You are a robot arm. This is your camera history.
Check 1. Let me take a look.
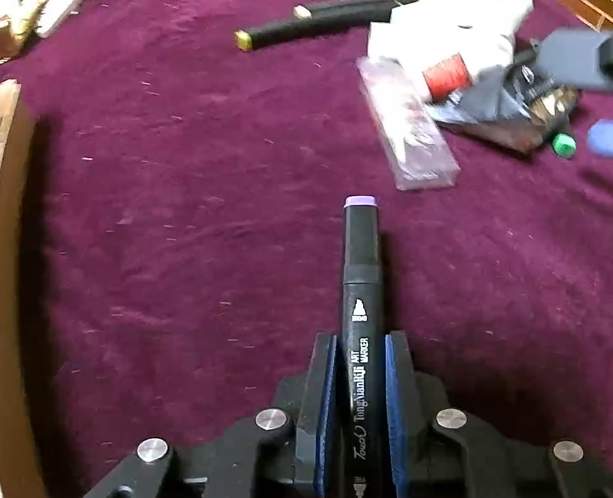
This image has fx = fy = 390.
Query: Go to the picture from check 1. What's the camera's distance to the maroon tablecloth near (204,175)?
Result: 19.4 centimeters
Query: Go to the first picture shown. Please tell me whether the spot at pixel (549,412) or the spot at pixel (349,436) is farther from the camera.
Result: the spot at pixel (549,412)
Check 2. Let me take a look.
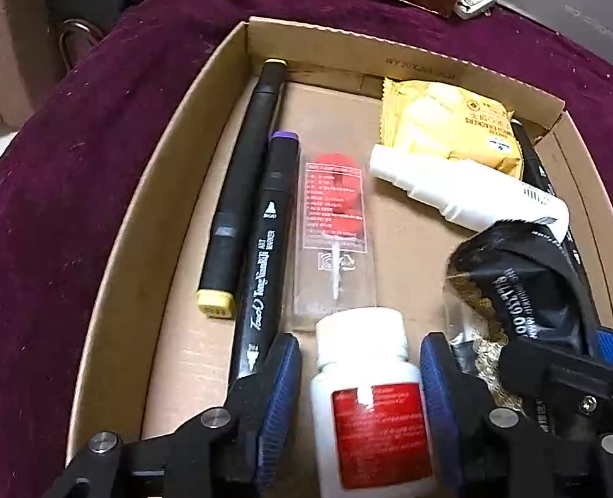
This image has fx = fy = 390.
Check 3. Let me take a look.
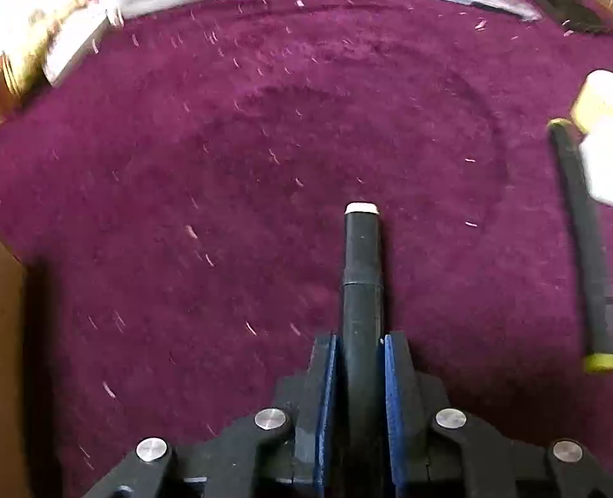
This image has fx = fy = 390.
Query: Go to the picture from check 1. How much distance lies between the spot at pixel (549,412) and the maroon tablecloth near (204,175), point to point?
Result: 19.9 centimeters
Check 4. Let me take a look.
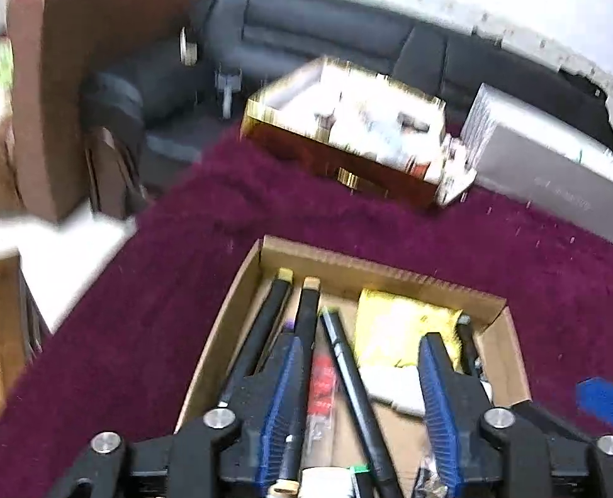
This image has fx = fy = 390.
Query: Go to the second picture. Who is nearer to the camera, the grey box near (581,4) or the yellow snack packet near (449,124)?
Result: the yellow snack packet
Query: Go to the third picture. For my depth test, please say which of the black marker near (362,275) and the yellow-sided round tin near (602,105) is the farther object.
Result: the yellow-sided round tin
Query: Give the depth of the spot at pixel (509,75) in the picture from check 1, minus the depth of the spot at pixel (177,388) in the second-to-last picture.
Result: 7.2 centimeters
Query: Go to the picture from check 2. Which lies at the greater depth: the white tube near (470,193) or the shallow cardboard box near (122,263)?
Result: the white tube
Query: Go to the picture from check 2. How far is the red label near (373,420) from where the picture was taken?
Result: 9.6 centimeters
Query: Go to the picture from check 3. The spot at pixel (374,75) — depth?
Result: 22.1 centimeters
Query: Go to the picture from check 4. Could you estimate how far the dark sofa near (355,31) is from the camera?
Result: 128.0 centimeters
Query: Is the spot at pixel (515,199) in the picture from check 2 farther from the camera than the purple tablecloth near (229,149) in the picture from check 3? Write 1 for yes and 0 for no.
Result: 0
